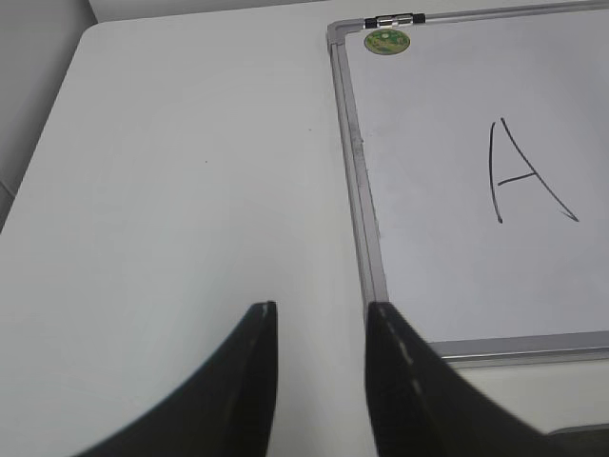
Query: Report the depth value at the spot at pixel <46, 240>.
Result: Approximately 43cm.
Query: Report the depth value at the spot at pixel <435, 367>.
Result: Approximately 9cm.
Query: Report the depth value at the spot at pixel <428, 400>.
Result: Approximately 7cm.
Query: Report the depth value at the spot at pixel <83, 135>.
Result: Approximately 51cm.
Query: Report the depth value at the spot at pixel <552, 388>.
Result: Approximately 32cm.
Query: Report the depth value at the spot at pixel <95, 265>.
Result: Approximately 41cm.
